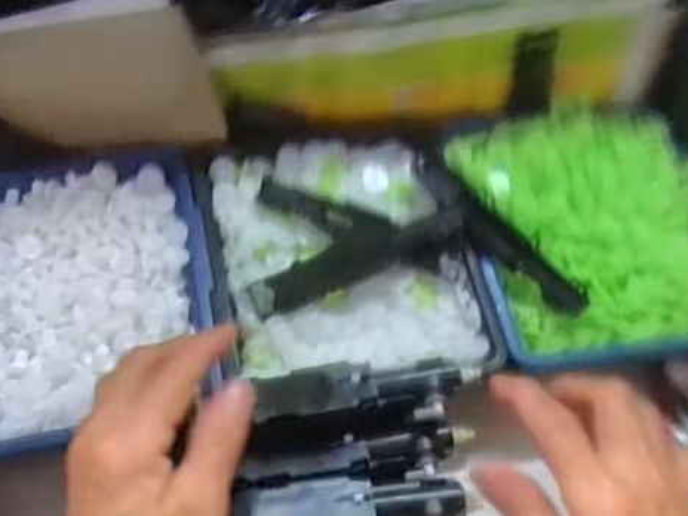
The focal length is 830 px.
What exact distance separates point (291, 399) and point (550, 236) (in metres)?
0.198

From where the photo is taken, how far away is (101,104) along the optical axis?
0.484 meters

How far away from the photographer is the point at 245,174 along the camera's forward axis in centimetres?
47.8

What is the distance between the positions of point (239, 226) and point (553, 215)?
0.590 feet

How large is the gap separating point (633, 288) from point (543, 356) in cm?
7.0

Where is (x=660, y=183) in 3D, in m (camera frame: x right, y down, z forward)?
(0.183, -0.043, 0.485)

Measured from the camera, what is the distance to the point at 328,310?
0.441 meters

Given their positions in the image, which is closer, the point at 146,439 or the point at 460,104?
the point at 146,439

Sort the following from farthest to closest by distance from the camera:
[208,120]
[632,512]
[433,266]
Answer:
[208,120] → [433,266] → [632,512]

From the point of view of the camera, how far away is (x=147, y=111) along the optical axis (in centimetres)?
48.8

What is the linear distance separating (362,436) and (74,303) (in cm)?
17.3

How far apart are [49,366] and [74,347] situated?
0.015 metres

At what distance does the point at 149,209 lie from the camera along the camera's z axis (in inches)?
18.06

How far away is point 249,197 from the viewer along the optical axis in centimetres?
47.1

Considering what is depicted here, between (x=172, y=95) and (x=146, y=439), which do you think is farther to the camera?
(x=172, y=95)

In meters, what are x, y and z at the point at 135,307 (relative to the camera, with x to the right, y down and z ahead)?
(-0.108, 0.026, 0.432)

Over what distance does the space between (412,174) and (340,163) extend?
4.3 centimetres

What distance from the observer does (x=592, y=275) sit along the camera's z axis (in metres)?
0.465

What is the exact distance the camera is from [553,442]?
32.1cm

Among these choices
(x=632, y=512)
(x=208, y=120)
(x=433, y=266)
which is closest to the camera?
(x=632, y=512)

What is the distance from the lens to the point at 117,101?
0.488 metres

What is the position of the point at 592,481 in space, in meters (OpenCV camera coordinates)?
(0.091, 0.082, 0.306)

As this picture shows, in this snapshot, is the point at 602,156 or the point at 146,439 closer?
the point at 146,439
